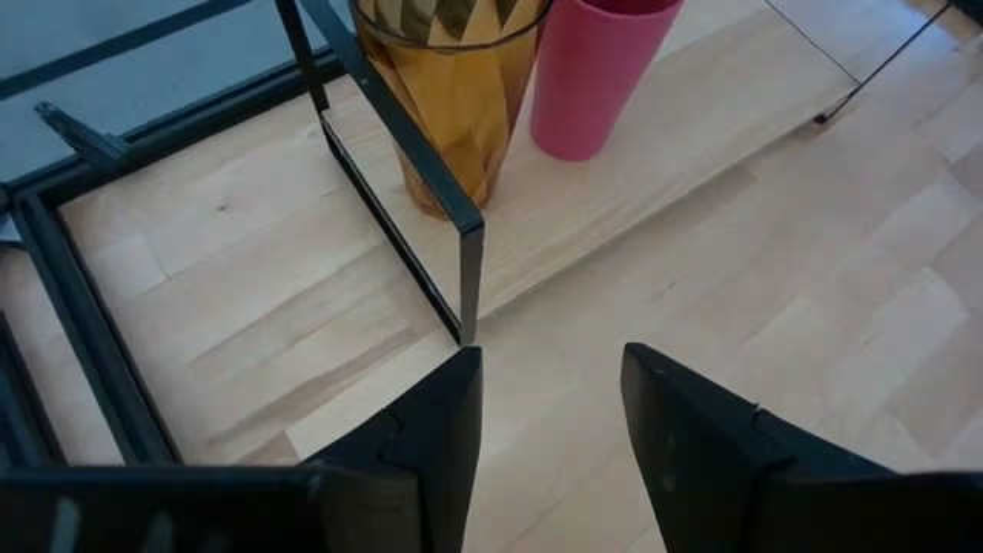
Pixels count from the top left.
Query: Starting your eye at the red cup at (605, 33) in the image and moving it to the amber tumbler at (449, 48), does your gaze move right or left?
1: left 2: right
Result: 1
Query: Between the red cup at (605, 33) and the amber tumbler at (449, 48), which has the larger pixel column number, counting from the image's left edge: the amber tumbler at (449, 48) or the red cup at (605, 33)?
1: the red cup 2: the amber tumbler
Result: 1
